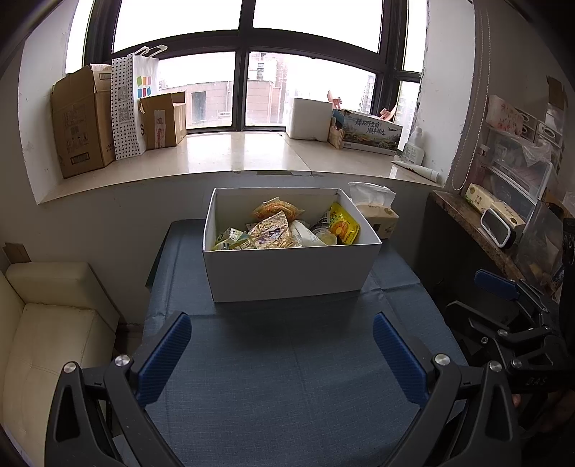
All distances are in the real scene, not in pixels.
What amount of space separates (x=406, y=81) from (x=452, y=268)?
3.593 ft

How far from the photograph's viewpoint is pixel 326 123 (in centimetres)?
79.4

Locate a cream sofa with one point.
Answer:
(46,323)

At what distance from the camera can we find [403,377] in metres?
0.073

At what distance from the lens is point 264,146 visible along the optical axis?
0.701m

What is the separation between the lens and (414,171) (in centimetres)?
71.9

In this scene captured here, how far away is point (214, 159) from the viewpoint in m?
0.563

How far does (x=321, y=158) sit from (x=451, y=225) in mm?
695

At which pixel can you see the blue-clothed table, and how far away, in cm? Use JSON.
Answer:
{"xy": [287, 377], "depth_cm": 28.2}

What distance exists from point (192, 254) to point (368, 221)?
41.9 centimetres

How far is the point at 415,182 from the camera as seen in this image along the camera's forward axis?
2.043ft

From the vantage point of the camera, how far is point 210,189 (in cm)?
51.8

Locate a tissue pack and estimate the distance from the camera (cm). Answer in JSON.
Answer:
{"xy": [377, 212], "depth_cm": 51.6}

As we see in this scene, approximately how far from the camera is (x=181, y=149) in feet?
2.126

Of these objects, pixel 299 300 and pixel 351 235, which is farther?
pixel 351 235

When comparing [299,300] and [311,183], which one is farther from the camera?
[311,183]

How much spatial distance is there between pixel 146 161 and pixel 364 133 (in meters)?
0.823

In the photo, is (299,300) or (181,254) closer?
(299,300)

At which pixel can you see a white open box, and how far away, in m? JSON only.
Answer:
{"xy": [291, 269], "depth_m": 0.343}

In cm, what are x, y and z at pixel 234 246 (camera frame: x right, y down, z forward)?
(-7.9, -0.5, 35.0)

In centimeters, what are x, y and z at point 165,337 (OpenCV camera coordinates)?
(-5.3, 4.0, 8.4)
